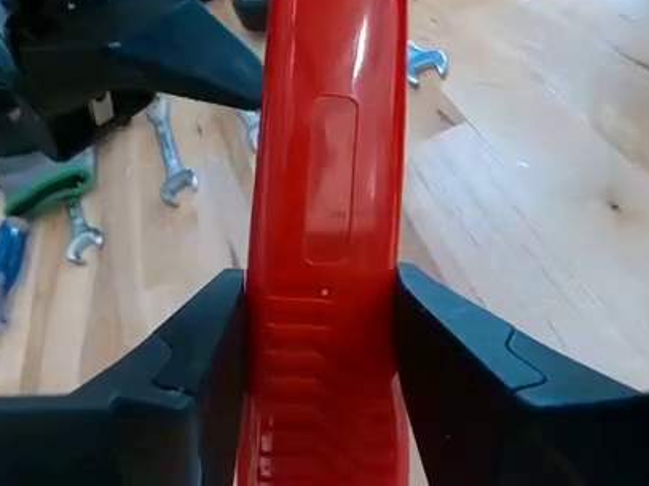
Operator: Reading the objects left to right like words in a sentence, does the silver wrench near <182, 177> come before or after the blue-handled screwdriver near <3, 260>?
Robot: after
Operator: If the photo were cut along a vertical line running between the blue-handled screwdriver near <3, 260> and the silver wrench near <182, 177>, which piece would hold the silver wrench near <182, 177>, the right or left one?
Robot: right
